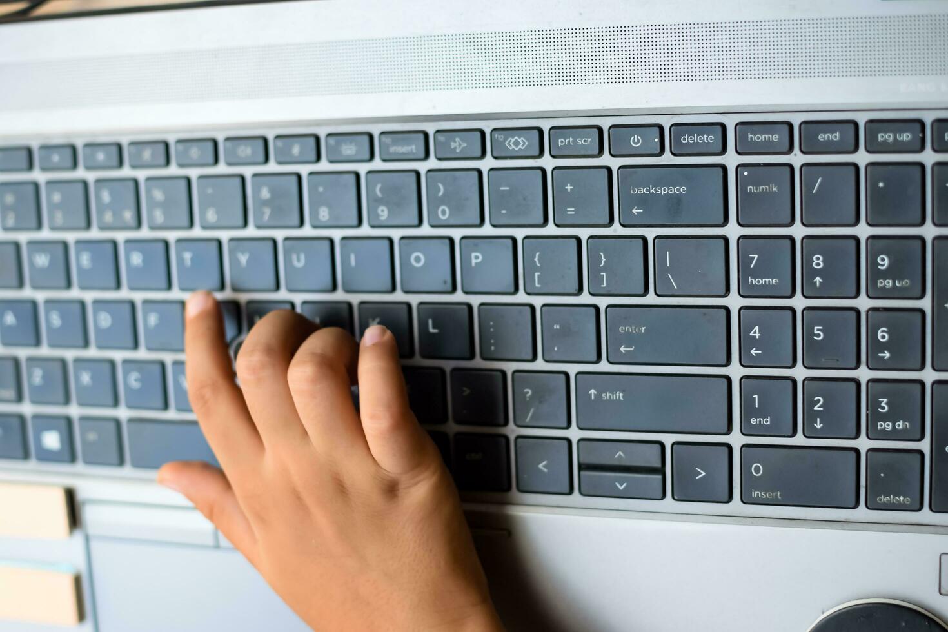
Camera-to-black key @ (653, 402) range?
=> ~26.0 cm
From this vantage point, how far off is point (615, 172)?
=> ~25.6 cm
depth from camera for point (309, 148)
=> ~27.1 cm
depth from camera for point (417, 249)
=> ~26.7 cm
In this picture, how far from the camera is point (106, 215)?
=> ~28.8 cm
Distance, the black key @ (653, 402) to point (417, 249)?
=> ~8.2 cm
